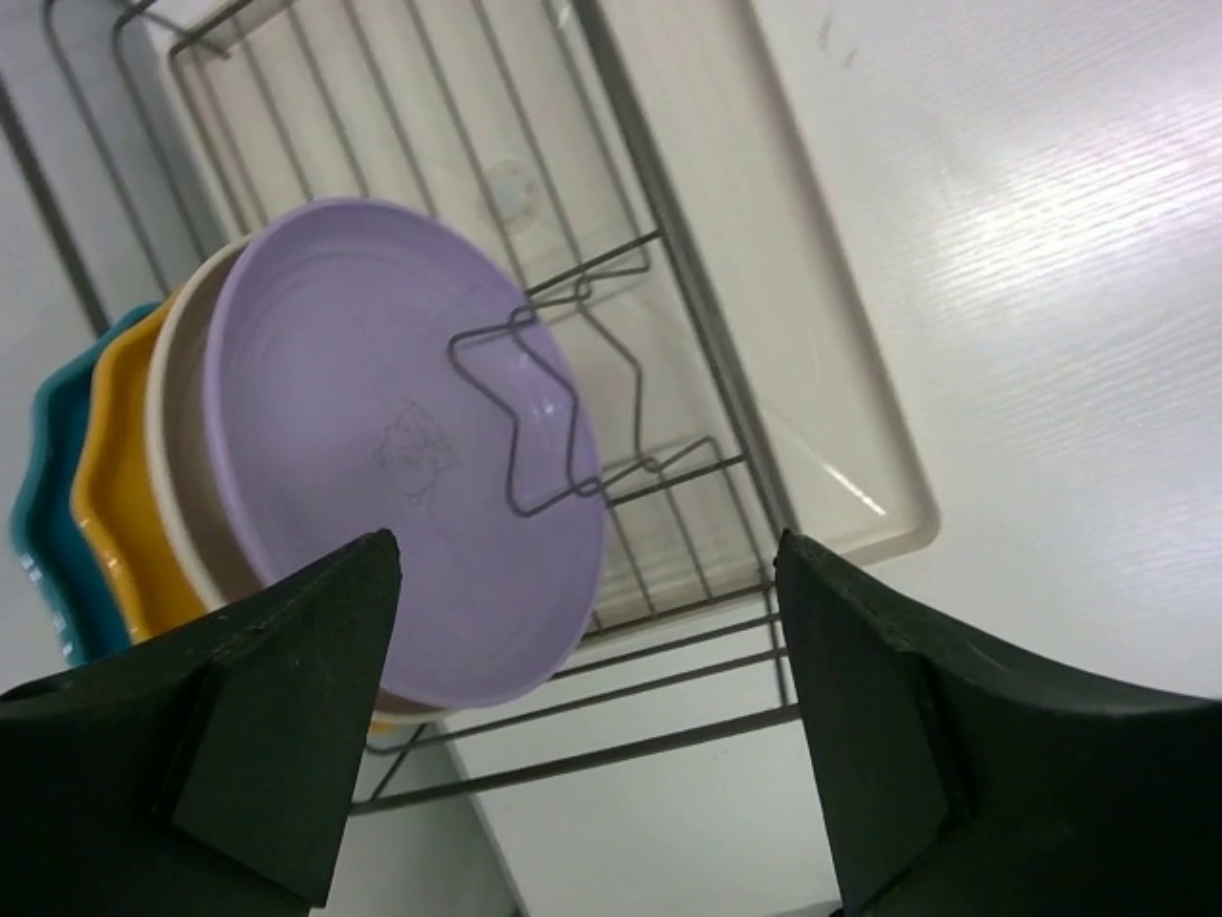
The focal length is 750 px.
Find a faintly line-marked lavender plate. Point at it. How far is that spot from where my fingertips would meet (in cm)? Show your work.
Where the fingertips would meet: pixel (584, 552), depth ≈ 14.9 cm
Faintly line-marked lavender plate: pixel (346, 425), depth ≈ 26.8 cm
Forward = object depth - fingertip depth = 26.8 - 14.9 = 11.9 cm
Right of the fingertips ≈ -9.1 cm
Down from the fingertips ≈ -3.1 cm
Distance = √(forward² + right² + down²) = √(11.9² + (-9.1)² + (-3.1)²) = 15.3 cm
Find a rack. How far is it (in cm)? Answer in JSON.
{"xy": [489, 115], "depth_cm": 37.8}
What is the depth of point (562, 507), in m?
0.326
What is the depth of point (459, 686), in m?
0.257
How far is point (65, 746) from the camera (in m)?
0.061
